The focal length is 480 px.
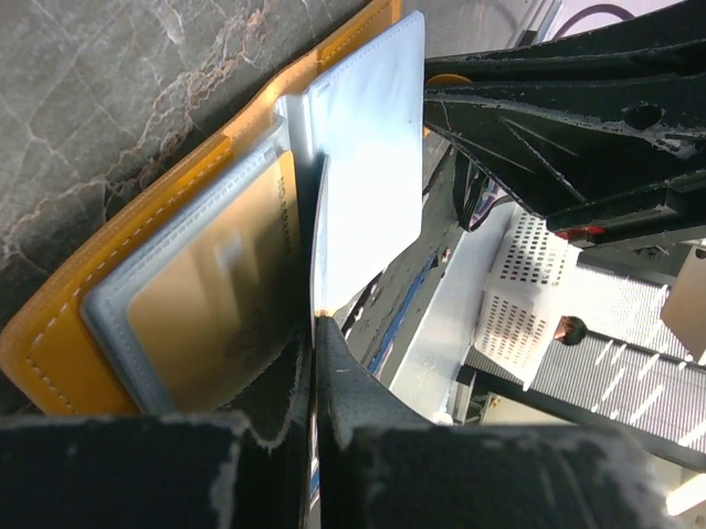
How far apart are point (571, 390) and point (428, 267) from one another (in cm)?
422.4

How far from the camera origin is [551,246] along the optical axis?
71.7 cm

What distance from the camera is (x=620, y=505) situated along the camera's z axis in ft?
0.101

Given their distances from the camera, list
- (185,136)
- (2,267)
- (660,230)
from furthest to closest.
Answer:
(660,230) → (185,136) → (2,267)

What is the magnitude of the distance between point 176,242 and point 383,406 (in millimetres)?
47

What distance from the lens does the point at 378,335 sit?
27.5cm

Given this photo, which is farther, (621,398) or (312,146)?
(621,398)

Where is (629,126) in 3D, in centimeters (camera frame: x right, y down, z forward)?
(8.3, -4.2, 15.0)

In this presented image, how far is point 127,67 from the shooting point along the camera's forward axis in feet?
0.257

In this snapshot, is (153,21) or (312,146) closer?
(153,21)

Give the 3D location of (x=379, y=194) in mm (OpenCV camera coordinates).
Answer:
(10, -27, 185)

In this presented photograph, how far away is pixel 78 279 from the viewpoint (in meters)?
0.072

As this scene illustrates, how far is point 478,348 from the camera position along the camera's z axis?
0.842m

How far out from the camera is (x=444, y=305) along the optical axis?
0.449m

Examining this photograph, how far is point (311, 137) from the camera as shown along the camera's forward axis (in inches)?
5.17

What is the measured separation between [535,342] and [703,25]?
0.622 m

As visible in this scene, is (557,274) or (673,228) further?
(557,274)

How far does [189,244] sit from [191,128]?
25 millimetres

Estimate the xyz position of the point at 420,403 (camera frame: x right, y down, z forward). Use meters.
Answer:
(0.068, 0.143, 0.497)

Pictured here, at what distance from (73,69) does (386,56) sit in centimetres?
10.3

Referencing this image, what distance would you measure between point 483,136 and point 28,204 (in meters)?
0.162

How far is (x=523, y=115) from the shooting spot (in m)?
0.171

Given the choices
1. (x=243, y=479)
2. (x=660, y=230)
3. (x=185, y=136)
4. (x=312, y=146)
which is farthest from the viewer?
(x=660, y=230)
